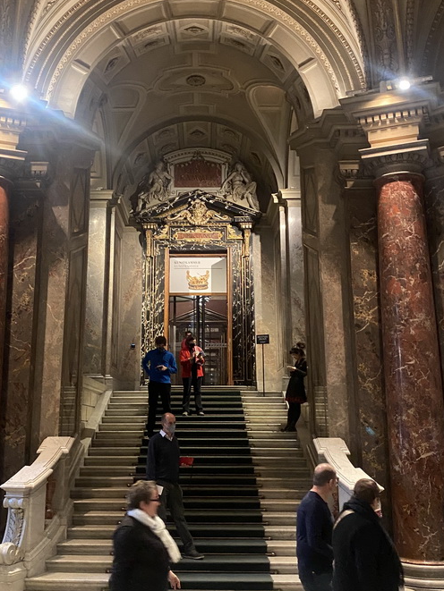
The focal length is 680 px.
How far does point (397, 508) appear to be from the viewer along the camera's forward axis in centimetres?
739

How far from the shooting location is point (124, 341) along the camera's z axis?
48.3 feet

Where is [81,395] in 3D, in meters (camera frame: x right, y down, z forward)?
(-1.86, 1.32, 8.99)

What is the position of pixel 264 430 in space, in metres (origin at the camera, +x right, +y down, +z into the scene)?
(0.64, 2.05, 10.48)

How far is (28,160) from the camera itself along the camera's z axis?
28.1 feet

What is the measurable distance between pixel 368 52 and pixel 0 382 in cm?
607

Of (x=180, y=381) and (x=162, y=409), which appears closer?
(x=162, y=409)

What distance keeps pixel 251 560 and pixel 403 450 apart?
1970 millimetres

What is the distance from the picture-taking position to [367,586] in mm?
3401

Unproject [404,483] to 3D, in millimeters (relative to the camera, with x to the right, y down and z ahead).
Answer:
(1915, 1979, 7362)

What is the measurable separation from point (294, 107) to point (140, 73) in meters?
3.47

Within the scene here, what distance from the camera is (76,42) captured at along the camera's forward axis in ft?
30.3

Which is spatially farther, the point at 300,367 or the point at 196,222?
the point at 196,222

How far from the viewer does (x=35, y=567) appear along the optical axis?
680 cm

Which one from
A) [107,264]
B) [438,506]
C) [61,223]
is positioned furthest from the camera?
[107,264]

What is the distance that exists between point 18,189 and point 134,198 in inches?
278

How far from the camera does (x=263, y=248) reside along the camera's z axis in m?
15.5

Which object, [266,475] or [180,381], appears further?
[180,381]

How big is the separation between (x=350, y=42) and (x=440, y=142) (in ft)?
6.29

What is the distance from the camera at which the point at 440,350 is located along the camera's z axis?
7795 mm

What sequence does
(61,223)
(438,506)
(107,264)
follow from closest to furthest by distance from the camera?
(438,506), (61,223), (107,264)

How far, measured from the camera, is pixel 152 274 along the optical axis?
15328mm

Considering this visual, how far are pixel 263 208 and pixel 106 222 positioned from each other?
400 centimetres
